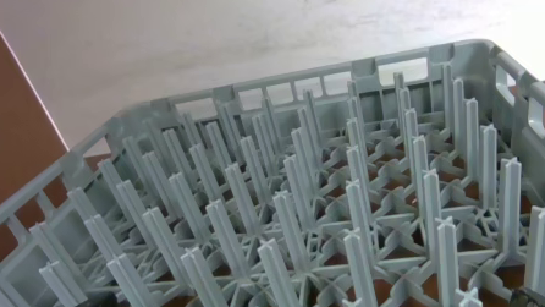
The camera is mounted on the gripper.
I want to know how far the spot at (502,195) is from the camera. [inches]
~10.2 in
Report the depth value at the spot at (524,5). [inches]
~19.6 in
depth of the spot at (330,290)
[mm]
~287 mm
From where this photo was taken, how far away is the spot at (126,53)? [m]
~0.645 m
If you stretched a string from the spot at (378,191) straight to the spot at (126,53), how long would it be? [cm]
~45.9 cm
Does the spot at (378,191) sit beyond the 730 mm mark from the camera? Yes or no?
No
